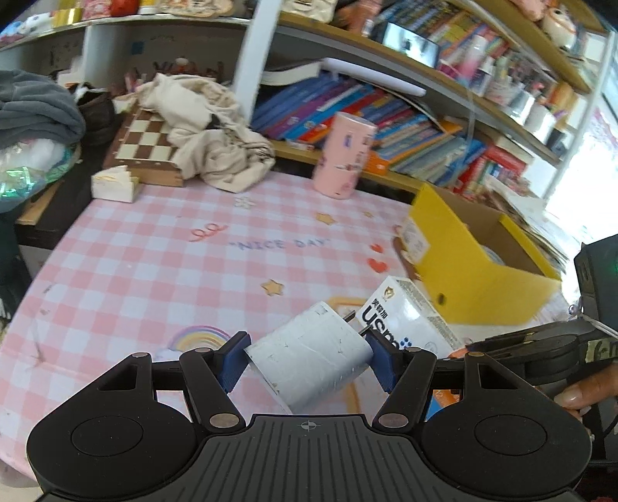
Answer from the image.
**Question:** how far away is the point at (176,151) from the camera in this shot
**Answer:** It's 40.8 cm away.

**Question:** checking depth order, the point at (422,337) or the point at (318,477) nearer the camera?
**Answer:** That would be the point at (318,477).

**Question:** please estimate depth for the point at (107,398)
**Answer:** Around 5.8 cm.

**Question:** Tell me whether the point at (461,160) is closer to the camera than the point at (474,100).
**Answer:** No

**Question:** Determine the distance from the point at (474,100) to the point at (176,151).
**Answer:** Around 65.3 cm, point to point.

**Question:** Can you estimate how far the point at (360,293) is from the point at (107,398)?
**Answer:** About 34.1 cm apart.

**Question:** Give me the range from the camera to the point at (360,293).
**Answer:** I'd say 37.7 cm.

